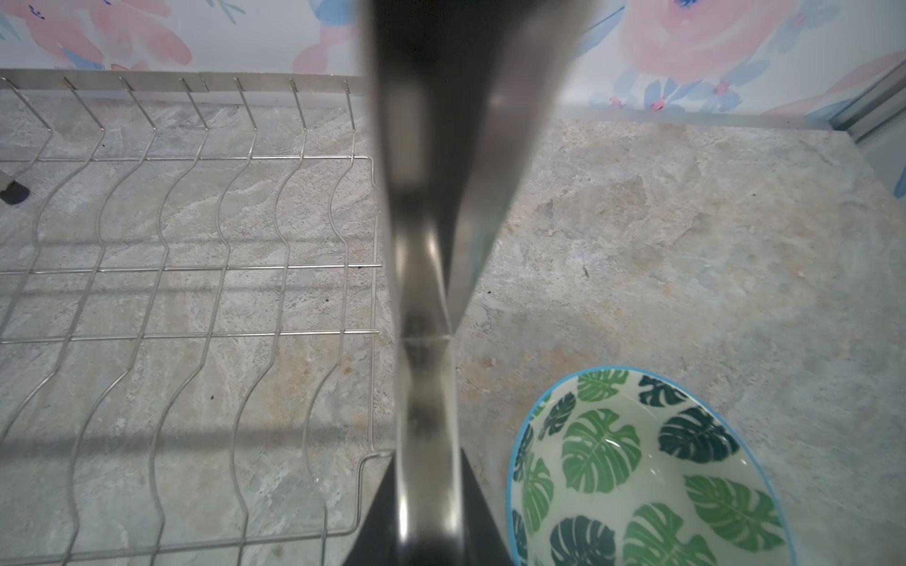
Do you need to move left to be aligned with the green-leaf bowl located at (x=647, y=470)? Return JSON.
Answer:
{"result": false}
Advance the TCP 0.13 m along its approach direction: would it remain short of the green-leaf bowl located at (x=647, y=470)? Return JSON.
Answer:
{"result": false}
